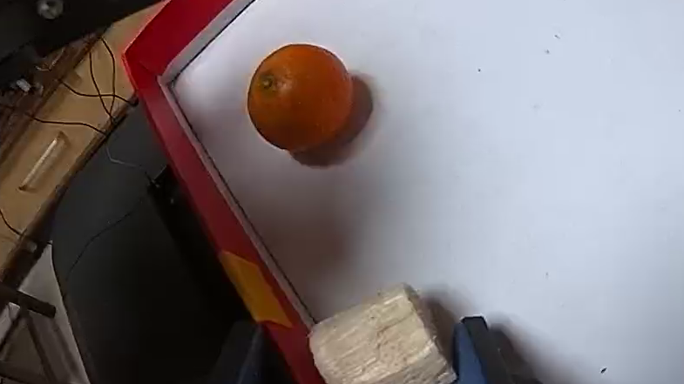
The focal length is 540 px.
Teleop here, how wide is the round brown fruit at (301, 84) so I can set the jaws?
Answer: around 3.0 cm
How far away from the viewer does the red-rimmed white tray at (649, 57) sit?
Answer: around 13.0 cm
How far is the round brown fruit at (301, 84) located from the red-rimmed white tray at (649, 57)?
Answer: around 9.8 cm
